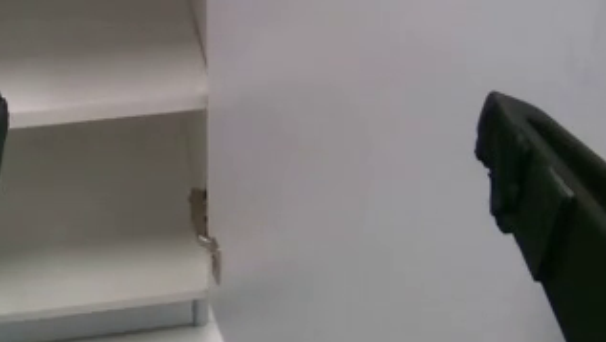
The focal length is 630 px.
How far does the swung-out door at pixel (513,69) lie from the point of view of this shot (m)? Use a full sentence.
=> The distance from the camera to the swung-out door at pixel (513,69) is 0.187m.
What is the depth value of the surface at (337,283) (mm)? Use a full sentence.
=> The estimated depth of the surface at (337,283) from the camera is 347mm.
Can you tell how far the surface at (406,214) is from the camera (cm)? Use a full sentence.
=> The range from the camera to the surface at (406,214) is 26.1cm.
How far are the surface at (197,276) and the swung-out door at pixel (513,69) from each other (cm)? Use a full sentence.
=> As the crow flies, the surface at (197,276) to the swung-out door at pixel (513,69) is 56.9cm.
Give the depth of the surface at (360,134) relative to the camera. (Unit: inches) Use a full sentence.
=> The surface at (360,134) sits 11.0in from the camera.
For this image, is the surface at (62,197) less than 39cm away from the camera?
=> No.
